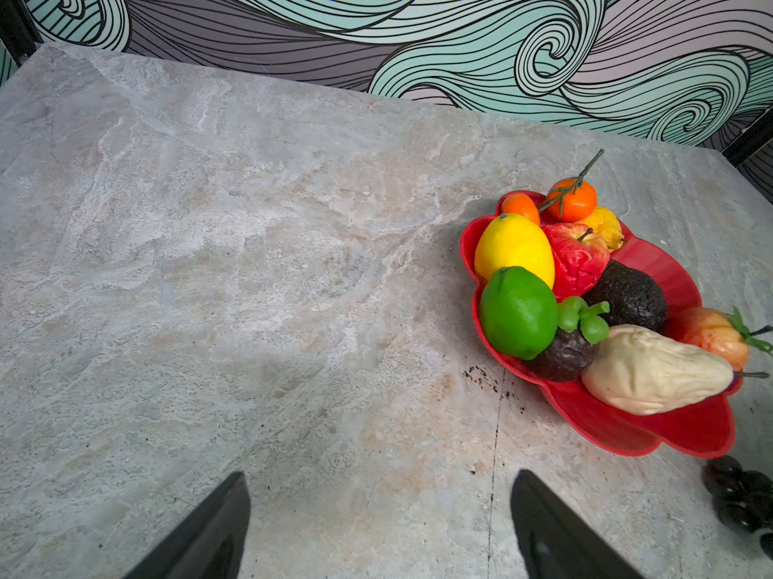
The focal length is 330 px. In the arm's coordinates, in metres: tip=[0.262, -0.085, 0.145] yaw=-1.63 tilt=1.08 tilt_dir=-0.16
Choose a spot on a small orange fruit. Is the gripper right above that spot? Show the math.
Small orange fruit: pixel (517, 203)
Spot straight below the gripper: (335, 516)
Error right in the image ≈ 0.148 m
Error up in the image ≈ 0.228 m
Image right, in the arm's axes = (cos(yaw), sin(yaw)) = (cos(-1.63), sin(-1.63)) = (-0.059, -0.998)
Image up, in the arm's axes = (-sin(yaw), cos(yaw)) = (0.998, -0.059)
Move = error right × image right + error up × image up = 0.148 × (-0.059, -0.998) + 0.228 × (0.998, -0.059) = (0.219, -0.161) m
New position = tip + move = (0.262, -0.085) + (0.219, -0.161) = (0.481, -0.246) m
Length of the move = √(0.219² + (-0.161)²) = 0.272 m
Lined up (within 0.02 m)? 0.272 ≥ 0.02, so no
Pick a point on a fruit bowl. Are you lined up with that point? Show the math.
Fruit bowl: pixel (694, 429)
Spot straight below the gripper: (335, 516)
Error right in the image ≈ 0.264 m
Error up in the image ≈ 0.050 m
Image right, in the arm's axes = (cos(yaw), sin(yaw)) = (cos(-1.63), sin(-1.63)) = (-0.059, -0.998)
Image up, in the arm's axes = (-sin(yaw), cos(yaw)) = (0.998, -0.059)
Move = error right × image right + error up × image up = 0.264 × (-0.059, -0.998) + 0.050 × (0.998, -0.059) = (0.034, -0.266) m
New position = tip + move = (0.262, -0.085) + (0.034, -0.266) = (0.296, -0.351) m
Length of the move = √(0.034² + (-0.266)²) = 0.268 m
Lined up (within 0.02 m)? 0.268 ≥ 0.02, so no
